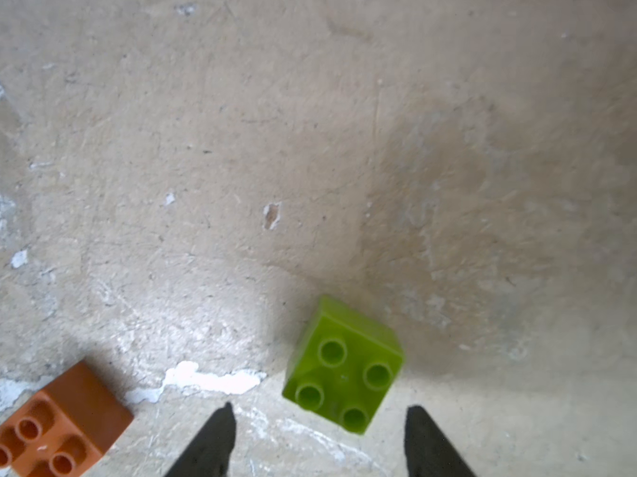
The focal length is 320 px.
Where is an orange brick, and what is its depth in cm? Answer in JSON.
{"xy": [60, 433], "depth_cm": 11.6}
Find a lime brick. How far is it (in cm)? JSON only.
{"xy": [343, 367], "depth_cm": 9.1}
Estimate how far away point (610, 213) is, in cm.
11.4
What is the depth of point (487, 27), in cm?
10.6
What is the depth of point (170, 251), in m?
0.122
